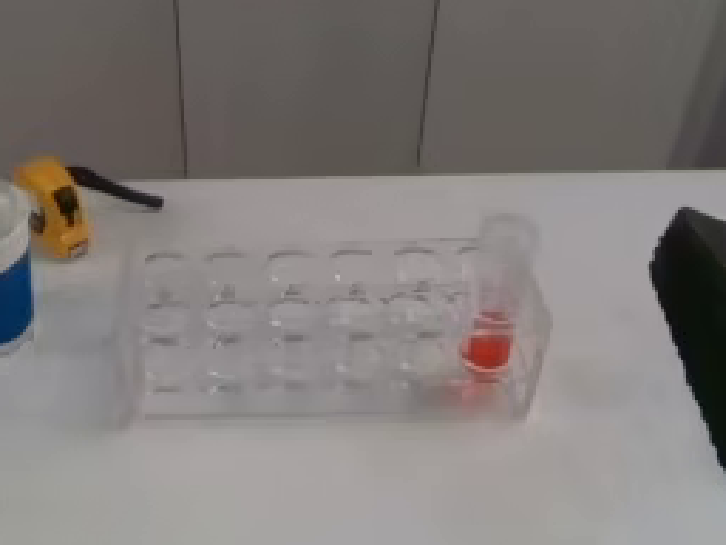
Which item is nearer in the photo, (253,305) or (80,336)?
(253,305)

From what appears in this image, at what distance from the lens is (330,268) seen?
0.538m

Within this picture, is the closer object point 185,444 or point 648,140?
point 185,444

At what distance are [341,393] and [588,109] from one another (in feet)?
3.037

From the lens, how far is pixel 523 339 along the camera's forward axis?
20.33 inches

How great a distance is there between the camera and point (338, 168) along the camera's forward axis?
156.8cm

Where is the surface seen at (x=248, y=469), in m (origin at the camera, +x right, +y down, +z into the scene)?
(-0.064, 0.108, 0.499)

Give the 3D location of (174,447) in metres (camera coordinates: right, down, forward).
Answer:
(-0.106, 0.098, 0.505)

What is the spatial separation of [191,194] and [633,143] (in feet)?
2.683

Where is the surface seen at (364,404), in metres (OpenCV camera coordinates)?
(-0.001, 0.076, 0.538)

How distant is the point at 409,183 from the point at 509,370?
229 mm

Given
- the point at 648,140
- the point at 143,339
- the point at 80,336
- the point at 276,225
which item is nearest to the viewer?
the point at 143,339

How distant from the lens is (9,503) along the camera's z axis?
0.467 meters

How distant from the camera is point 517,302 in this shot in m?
0.512

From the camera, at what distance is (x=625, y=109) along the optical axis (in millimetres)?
1315

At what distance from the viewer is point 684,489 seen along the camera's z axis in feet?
1.684

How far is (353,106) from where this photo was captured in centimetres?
149.6

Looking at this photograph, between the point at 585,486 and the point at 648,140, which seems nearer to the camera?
the point at 585,486

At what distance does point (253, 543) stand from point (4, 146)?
102.5 centimetres

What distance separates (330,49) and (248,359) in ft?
3.315

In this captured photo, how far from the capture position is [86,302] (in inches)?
23.34

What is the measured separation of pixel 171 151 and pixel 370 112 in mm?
334

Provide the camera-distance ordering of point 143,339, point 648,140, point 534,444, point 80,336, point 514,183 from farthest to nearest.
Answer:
point 648,140
point 514,183
point 80,336
point 534,444
point 143,339
